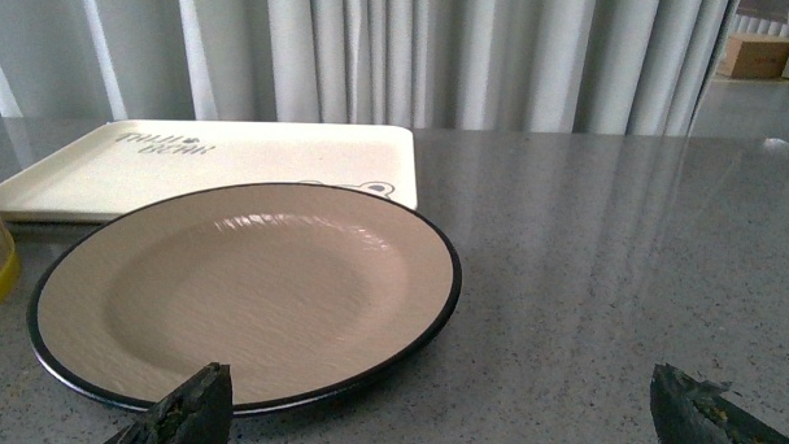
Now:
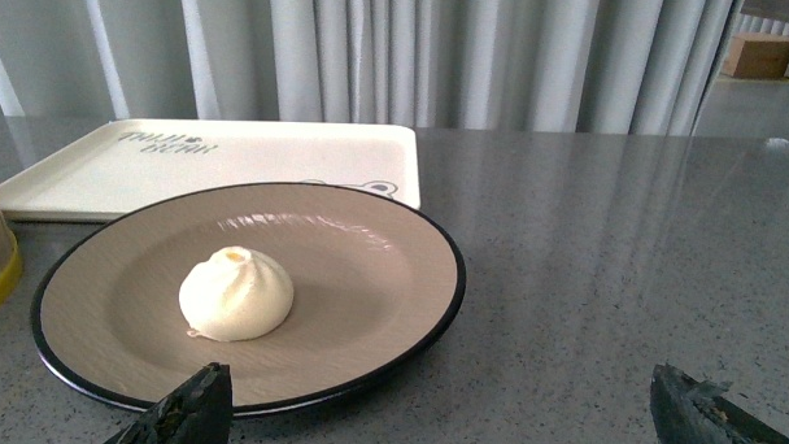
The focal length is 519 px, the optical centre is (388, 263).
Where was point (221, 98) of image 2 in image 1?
[218, 98]
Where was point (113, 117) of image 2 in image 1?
[111, 118]
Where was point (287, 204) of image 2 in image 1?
[284, 204]
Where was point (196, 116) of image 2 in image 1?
[194, 117]
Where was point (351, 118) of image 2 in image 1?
[348, 119]
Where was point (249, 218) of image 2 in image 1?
[246, 219]
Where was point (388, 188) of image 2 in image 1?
[385, 189]
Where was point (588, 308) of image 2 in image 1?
[584, 307]
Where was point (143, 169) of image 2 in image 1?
[141, 170]
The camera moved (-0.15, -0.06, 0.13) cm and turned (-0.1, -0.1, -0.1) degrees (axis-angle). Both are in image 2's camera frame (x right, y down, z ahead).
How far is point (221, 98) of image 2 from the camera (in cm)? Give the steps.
Same point in image 1: (218, 98)
Lens distortion: small
Corrected for the turn = (218, 98) rotated by (0.1, 0.1, 0.1) degrees = (219, 97)
Shift in x = 219 - 221 = -2 px, too small to triangulate
Depth by eye ≈ 68.7 cm
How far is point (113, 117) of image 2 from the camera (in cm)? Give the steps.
Same point in image 1: (111, 118)
Lens distortion: small
Corrected for the turn = (111, 118) rotated by (0.1, 0.1, 0.1) degrees = (112, 117)
Shift in x = 112 - 113 = -1 px, too small to triangulate
Depth by eye ≈ 75.7 cm
